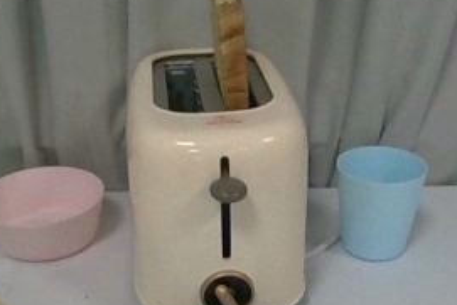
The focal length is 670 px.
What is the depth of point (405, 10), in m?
0.600
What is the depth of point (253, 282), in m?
0.493
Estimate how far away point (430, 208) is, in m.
0.676
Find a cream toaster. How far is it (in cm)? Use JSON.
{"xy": [218, 174], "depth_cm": 44.7}
